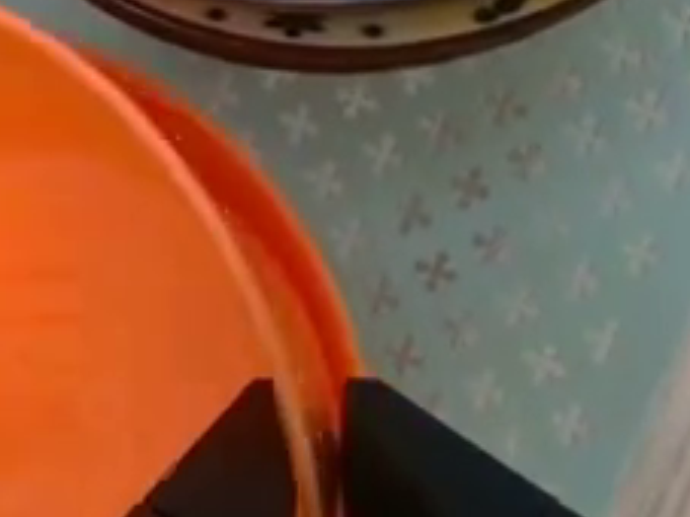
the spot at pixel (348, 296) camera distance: 12.4 in.
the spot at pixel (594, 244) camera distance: 12.3 in.
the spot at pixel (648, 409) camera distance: 12.3 in.
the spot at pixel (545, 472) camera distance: 12.3 in.
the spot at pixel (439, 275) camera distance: 12.4 in.
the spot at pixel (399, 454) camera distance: 3.4 in.
